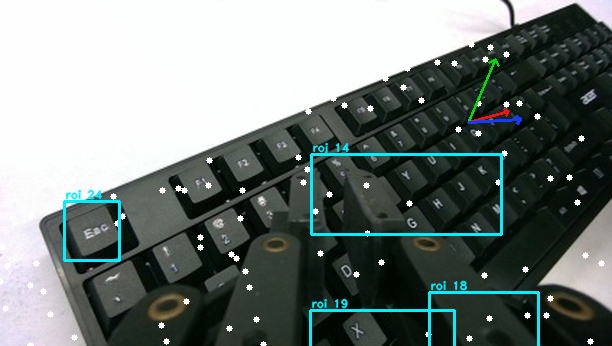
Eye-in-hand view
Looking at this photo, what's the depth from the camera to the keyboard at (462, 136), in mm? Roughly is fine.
167

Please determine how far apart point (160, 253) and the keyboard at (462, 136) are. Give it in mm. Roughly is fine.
154

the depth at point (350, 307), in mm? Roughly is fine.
114

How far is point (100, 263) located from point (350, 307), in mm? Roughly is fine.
88

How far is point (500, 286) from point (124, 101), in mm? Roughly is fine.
189

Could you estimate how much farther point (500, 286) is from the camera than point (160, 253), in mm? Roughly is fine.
23

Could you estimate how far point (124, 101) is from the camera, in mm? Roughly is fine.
151

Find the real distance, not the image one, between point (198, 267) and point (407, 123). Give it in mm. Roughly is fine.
119

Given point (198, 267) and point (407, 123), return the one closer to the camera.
point (198, 267)

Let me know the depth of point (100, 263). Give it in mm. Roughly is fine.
103

